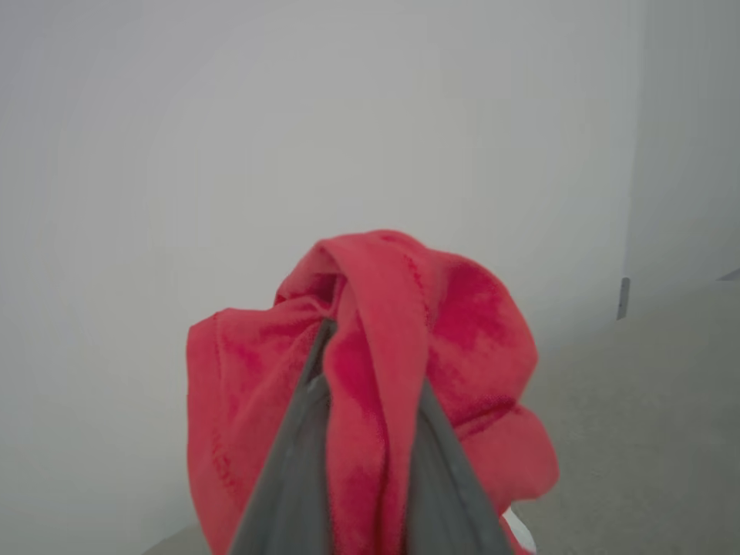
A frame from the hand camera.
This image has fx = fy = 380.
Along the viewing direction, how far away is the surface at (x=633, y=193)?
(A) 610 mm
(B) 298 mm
A
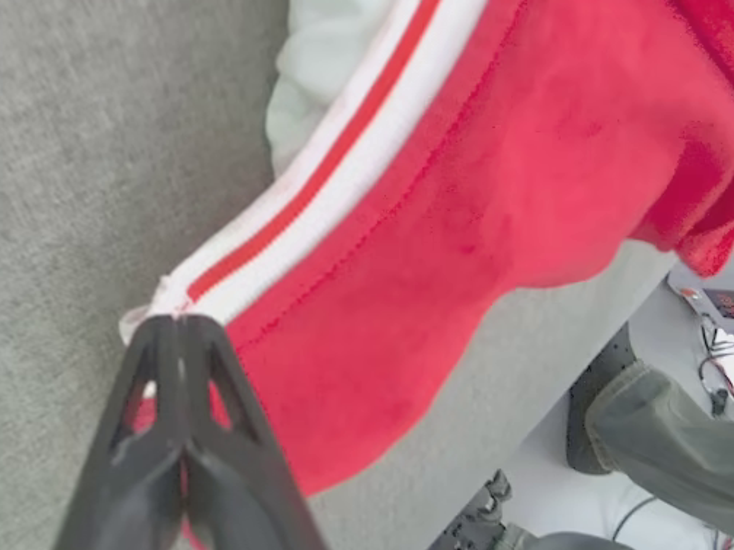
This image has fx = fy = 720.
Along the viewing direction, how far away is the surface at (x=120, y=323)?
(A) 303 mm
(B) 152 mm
B
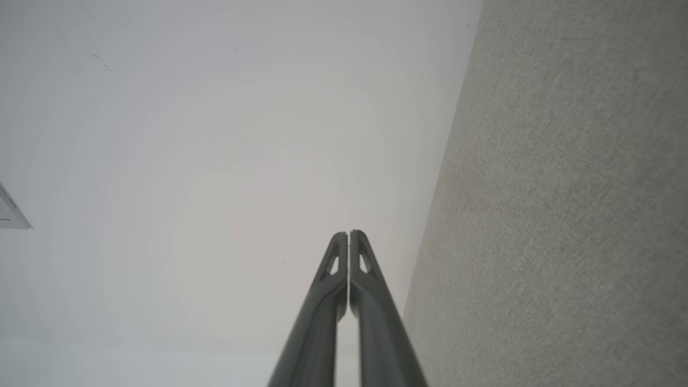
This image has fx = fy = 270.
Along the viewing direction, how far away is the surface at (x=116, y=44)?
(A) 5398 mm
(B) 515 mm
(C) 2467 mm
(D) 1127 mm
B
